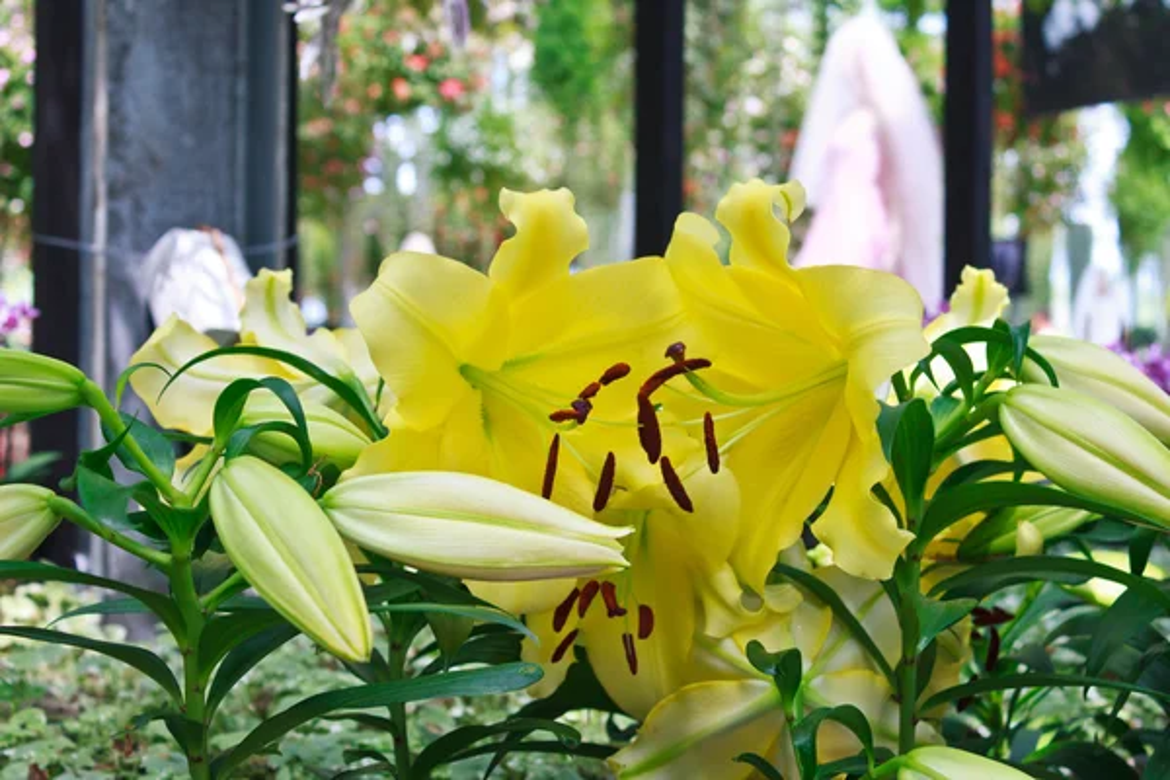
* **longest extent of the unopened lily bud near column 470, row 527:** 115 millimeters
* **d(the unopened lily bud near column 470, row 527, the green leaf near column 1003, row 500):** 258 millimeters
* **farther from camera (the yellow lily flower near column 796, row 379 vs the unopened lily bud near column 470, row 527):** the yellow lily flower
* **the unopened lily bud near column 470, row 527 aperture needed:** 37 millimeters
* **grip width for the yellow petal near column 429, row 332:** 61 millimeters
